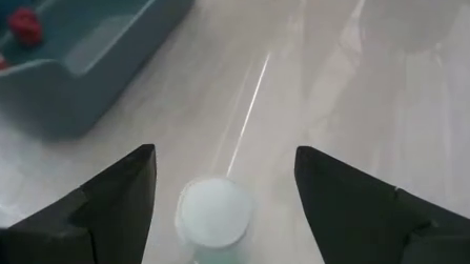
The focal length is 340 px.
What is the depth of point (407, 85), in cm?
21.5
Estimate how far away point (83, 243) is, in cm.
5.5
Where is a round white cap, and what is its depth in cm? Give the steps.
Position in the image: (216, 203)
Edges: (179, 207), (250, 218)
Size in pixels = sqrt((250 - 179)^2 + (218 - 207)^2) = 72 px
True size: about 2.5 cm
Distance = focal length * true size / size in pixels = 340 * 2.5 / 72 = 11.8 cm
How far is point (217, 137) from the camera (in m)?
0.20
